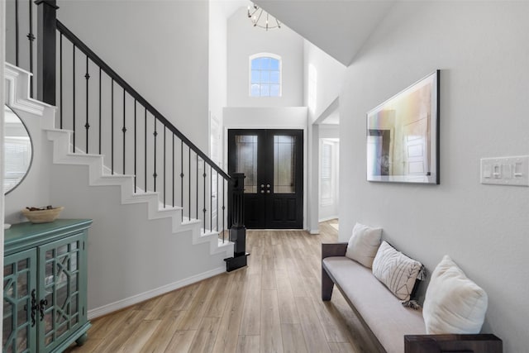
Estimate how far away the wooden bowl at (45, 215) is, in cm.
190.8
